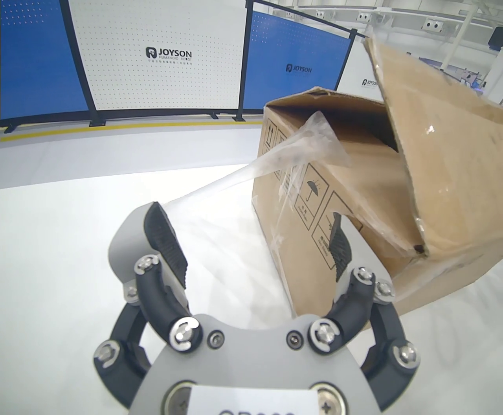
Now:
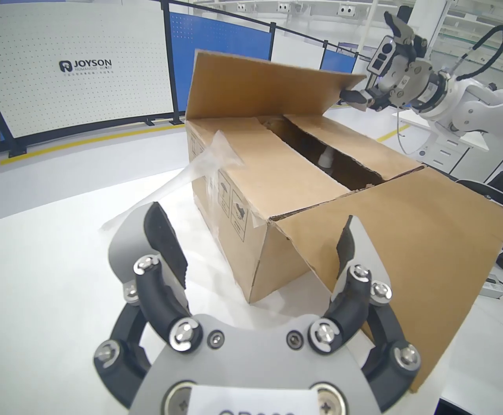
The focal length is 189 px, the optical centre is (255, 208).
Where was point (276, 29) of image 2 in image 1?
[357, 36]
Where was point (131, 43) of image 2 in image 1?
[212, 38]
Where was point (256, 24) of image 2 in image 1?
[335, 29]
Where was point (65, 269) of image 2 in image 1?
[108, 249]
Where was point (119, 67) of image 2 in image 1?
[198, 60]
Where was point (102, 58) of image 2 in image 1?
[184, 50]
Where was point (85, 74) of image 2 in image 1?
[166, 62]
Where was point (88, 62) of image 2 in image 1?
[171, 51]
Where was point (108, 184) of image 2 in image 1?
[167, 166]
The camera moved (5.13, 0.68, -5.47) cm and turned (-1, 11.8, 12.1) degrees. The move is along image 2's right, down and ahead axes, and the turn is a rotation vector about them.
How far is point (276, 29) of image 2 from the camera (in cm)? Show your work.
Same point in image 1: (357, 36)
Lens distortion: too large to triangulate
Depth by eye ~ 242.2 cm
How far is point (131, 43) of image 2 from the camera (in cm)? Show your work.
Same point in image 1: (212, 38)
Lens distortion: too large to triangulate
Depth by eye ~ 159.5 cm
